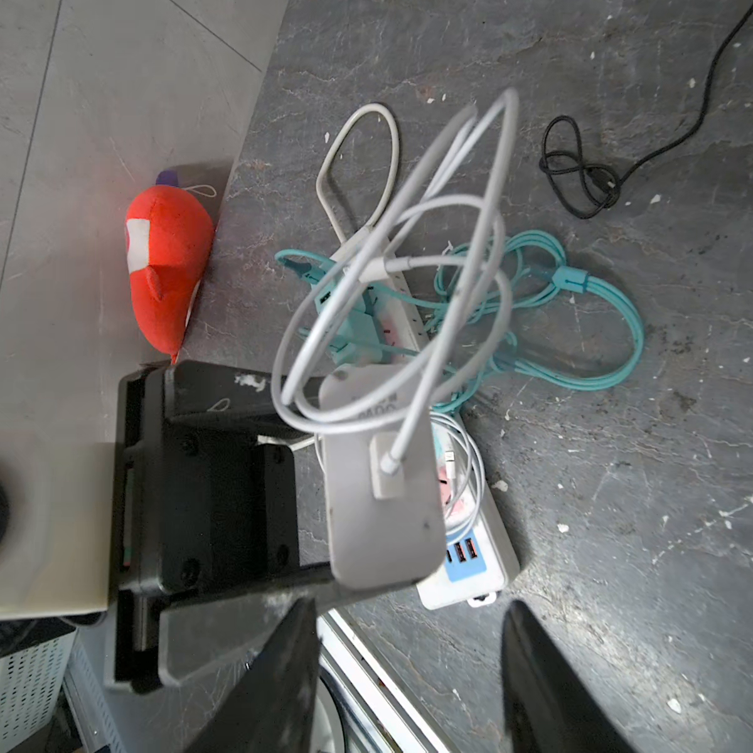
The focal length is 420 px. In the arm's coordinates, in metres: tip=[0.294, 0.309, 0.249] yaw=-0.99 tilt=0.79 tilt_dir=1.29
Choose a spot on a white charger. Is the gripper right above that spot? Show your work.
White charger: pixel (383, 484)
Going straight down, the gripper lands at: (594, 483)
Error right in the image ≈ -0.004 m
Error up in the image ≈ 0.027 m
Image right, in the arm's axes = (cos(yaw), sin(yaw)) = (cos(-0.99), sin(-0.99)) = (0.549, -0.836)
Image up, in the arm's axes = (-sin(yaw), cos(yaw)) = (0.836, 0.549)
Move = error right * image right + error up * image up = -0.004 * (0.549, -0.836) + 0.027 * (0.836, 0.549) = (0.020, 0.018) m
New position = tip + move = (0.294, 0.309) + (0.020, 0.018) = (0.314, 0.327) m
Distance to move = sqrt(0.020^2 + 0.018^2) = 0.027 m
Lined up (within 0.02 m)? 0.027 >= 0.02, so no
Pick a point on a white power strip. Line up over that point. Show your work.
White power strip: pixel (479, 573)
Going straight down, the gripper lands at: (594, 483)
Error right in the image ≈ -0.075 m
Error up in the image ≈ -0.061 m
Image right, in the arm's axes = (cos(yaw), sin(yaw)) = (cos(-0.99), sin(-0.99)) = (0.549, -0.836)
Image up, in the arm's axes = (-sin(yaw), cos(yaw)) = (0.836, 0.549)
Move = error right * image right + error up * image up = -0.075 * (0.549, -0.836) + (-0.061) * (0.836, 0.549) = (-0.092, 0.029) m
New position = tip + move = (0.294, 0.309) + (-0.092, 0.029) = (0.202, 0.338) m
Distance to move = sqrt((-0.092)^2 + 0.029^2) = 0.096 m
Lined up already (within 0.02 m)? 0.096 >= 0.02, so no
